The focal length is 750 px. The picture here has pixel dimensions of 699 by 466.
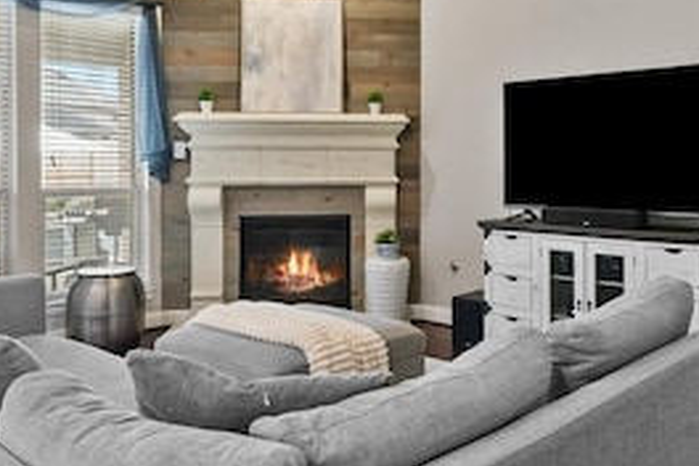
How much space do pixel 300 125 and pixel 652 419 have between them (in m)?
3.98

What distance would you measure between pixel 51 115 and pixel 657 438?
15.0ft

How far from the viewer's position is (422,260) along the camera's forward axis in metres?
5.66

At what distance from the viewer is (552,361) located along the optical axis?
5.67 feet

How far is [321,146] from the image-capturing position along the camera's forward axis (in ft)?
17.9

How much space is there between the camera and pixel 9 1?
4.95 metres

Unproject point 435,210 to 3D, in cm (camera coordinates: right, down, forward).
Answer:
(67, -18, 555)

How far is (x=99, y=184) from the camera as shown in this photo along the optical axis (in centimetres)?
545

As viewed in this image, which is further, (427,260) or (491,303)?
(427,260)

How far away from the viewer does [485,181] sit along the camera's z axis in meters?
5.21

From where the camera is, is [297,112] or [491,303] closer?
[491,303]

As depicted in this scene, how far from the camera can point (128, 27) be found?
5490 millimetres

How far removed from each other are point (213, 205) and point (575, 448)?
14.0 feet

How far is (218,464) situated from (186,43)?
481 cm

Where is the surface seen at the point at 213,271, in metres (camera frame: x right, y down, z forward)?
(-0.92, 0.25, 5.51)

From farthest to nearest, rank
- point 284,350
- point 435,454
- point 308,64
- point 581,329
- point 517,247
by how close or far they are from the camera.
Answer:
point 308,64 > point 517,247 > point 284,350 > point 581,329 > point 435,454

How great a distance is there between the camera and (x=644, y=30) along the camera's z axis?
4.24m

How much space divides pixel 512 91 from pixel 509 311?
138 centimetres

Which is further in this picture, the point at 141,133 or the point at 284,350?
the point at 141,133

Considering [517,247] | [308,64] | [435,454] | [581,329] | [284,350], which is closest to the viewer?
[435,454]

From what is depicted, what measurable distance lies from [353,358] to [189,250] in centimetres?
285

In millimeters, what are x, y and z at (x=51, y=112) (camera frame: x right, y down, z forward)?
(-1933, -822, 5223)

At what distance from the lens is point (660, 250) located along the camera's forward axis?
148 inches
